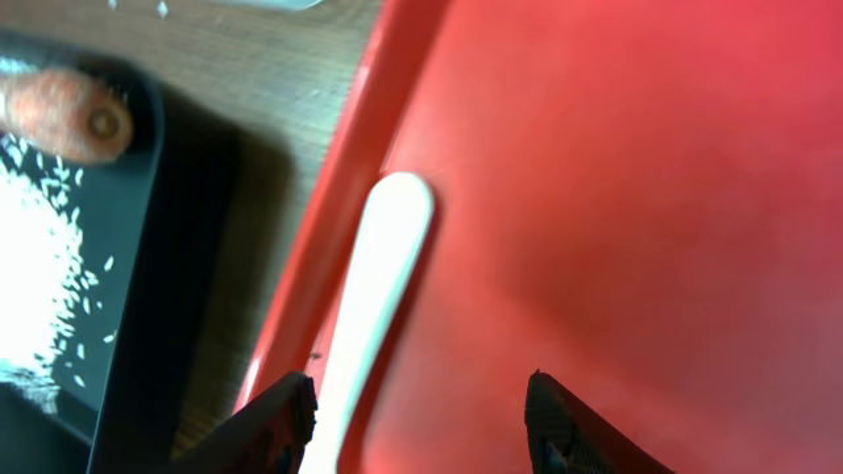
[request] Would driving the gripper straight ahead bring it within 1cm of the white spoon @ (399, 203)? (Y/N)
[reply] N
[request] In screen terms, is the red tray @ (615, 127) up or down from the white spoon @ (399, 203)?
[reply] up
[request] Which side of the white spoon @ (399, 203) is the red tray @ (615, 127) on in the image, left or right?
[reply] right
